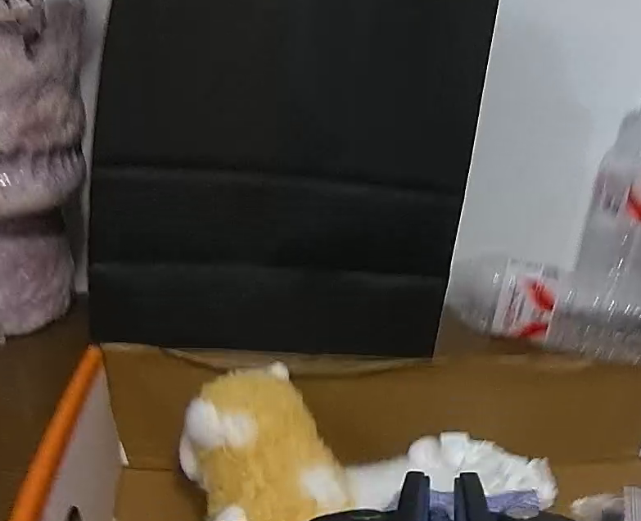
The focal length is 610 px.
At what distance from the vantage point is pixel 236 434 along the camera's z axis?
22.8 centimetres

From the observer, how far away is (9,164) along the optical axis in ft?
1.228

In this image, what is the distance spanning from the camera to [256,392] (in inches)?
9.59

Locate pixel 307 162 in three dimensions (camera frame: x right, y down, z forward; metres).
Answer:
(-0.010, -0.064, 0.399)

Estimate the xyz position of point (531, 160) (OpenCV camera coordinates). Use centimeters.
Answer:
(18.7, -9.4, 52.9)

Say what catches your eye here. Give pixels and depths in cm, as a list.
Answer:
- yellow plush toy [263, 455]: 22.3 cm
- white plush toy [382, 479]: 23.3 cm
- cardboard box [364, 397]: 29.3 cm

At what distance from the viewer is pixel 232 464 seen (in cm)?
22.1

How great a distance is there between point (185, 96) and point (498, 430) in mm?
276

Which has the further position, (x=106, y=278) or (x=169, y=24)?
(x=106, y=278)

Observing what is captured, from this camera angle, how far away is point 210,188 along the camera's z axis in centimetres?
39.6

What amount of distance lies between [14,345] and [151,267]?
0.128 m

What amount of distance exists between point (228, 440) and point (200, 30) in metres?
0.258

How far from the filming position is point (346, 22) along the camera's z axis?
375 mm

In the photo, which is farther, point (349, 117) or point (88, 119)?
point (88, 119)

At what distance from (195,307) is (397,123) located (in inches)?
7.12

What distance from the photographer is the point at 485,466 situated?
0.256m

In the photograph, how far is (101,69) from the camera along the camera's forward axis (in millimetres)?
362

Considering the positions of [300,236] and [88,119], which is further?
[88,119]
